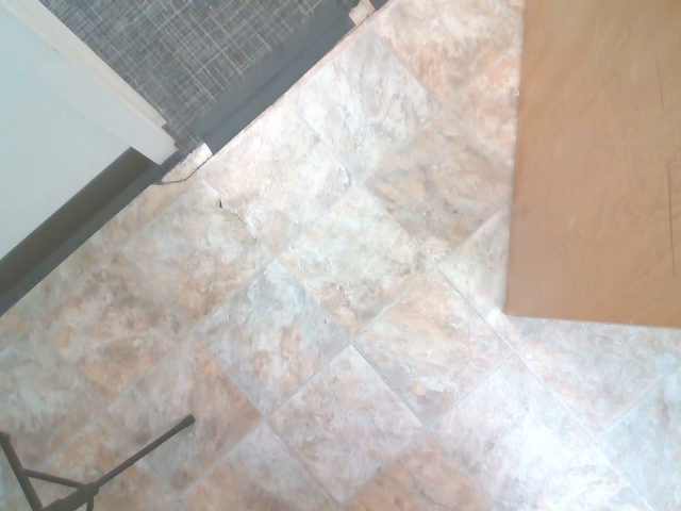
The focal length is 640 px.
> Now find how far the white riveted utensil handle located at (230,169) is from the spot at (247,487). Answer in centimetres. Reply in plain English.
This photo doesn't show any white riveted utensil handle.
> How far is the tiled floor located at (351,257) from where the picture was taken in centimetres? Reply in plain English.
112.9 cm from the camera.
